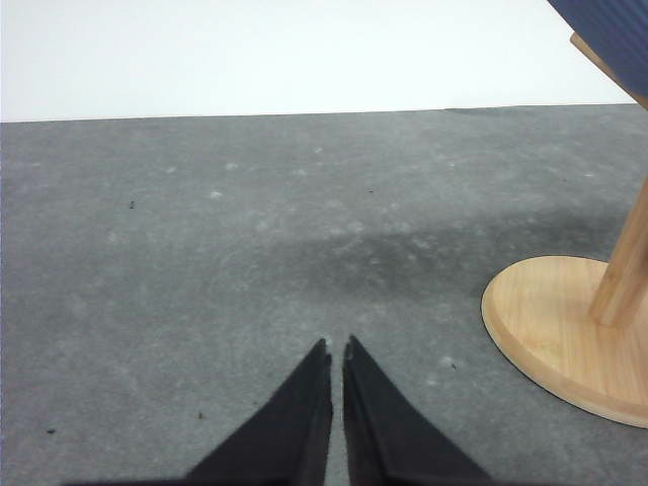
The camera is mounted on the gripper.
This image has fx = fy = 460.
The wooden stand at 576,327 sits 29.6 centimeters from the camera.
